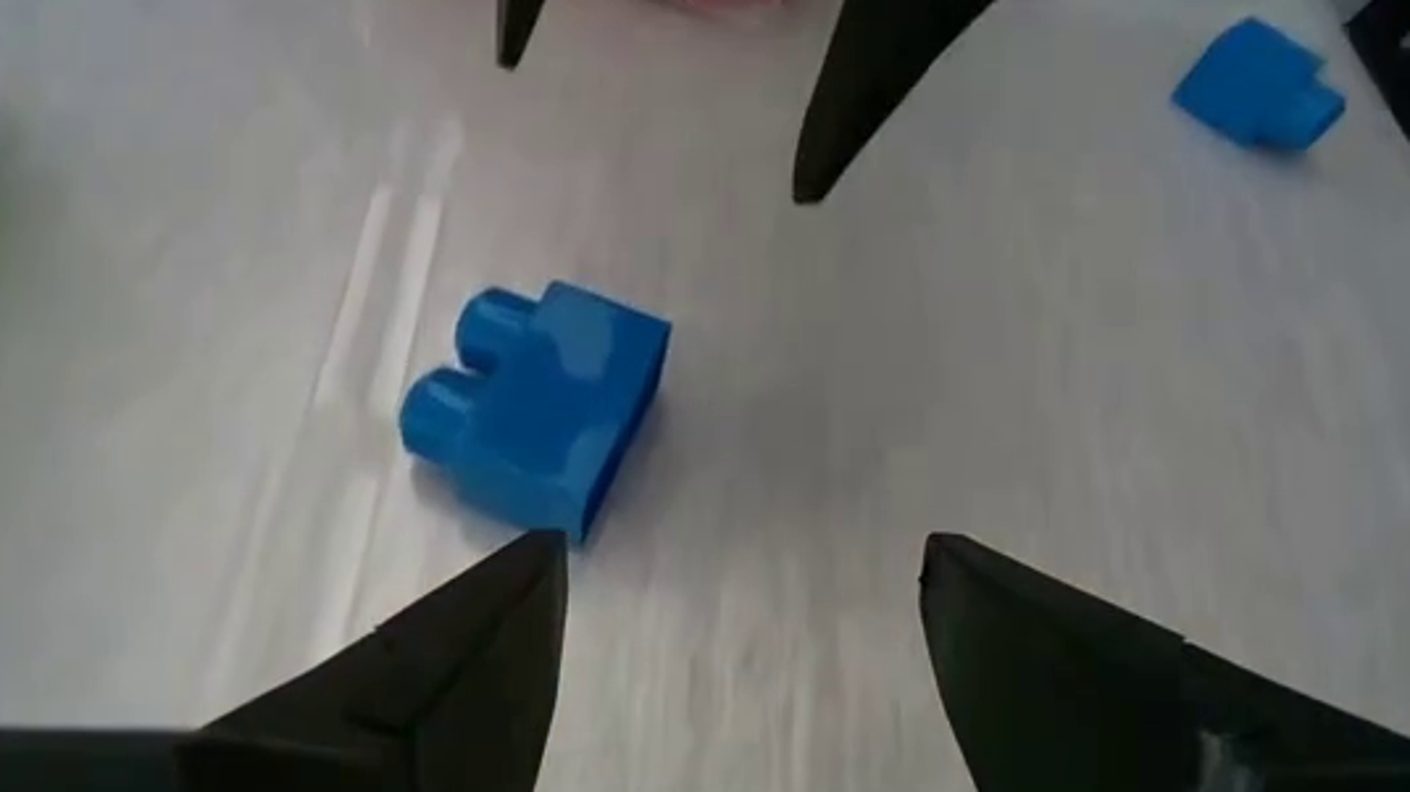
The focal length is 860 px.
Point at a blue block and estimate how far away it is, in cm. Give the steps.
Position in the image: (519, 419)
Edges: (477, 505), (581, 289)
Size in pixels = √((581 - 477)² + (505 - 289)²) = 240 px
Real size ≈ 6.6 cm
Distance = focal length · real size / size in pixels = 860 · 6.6 / 240 = 23.6 cm
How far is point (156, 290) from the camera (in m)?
0.264
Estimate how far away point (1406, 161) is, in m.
0.381
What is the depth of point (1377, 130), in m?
0.391
